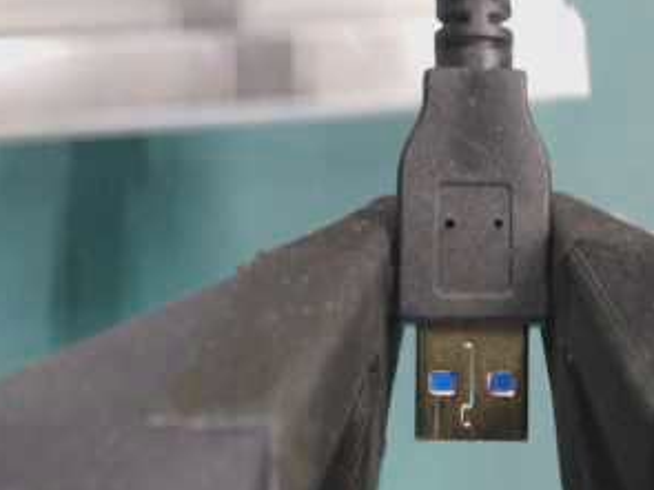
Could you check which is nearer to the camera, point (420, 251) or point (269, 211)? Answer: point (420, 251)
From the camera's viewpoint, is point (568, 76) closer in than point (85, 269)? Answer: nope
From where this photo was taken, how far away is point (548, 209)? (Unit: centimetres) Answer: 13.2 centimeters
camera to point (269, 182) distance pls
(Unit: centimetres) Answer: 21.5 centimeters
